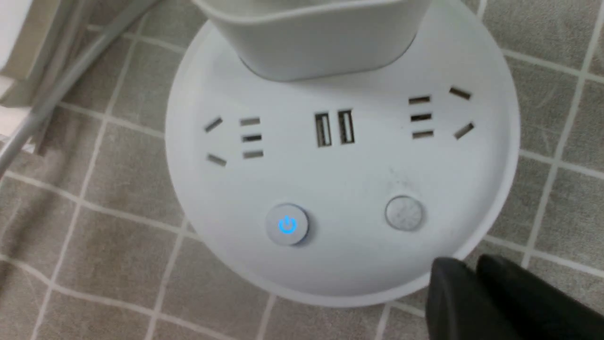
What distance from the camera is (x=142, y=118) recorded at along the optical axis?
192 mm

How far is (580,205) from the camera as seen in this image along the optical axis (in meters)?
0.180

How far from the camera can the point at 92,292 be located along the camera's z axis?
193 mm

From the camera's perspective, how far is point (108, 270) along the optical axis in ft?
0.631

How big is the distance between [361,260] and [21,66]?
0.501 feet

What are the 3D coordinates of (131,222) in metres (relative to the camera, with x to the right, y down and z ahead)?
(-0.076, 0.021, 0.192)

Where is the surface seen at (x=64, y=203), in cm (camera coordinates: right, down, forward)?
(-10.7, 1.3, 19.5)

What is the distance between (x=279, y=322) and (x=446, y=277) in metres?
0.101

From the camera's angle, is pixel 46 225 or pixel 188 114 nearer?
pixel 188 114

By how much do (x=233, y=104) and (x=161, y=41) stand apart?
59 mm

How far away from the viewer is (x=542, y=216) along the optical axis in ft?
0.594

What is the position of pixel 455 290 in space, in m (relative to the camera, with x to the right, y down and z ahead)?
(0.035, 0.027, 0.099)

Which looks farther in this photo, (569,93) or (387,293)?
(569,93)

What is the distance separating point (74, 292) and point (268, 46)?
0.145m

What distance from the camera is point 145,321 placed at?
0.191 m

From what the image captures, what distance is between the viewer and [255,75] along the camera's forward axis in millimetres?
162

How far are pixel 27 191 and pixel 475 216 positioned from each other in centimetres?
19.3

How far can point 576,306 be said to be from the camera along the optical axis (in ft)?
0.302

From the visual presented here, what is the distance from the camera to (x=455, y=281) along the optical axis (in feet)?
0.336

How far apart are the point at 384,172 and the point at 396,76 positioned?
0.118 ft

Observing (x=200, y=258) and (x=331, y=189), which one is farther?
(x=200, y=258)
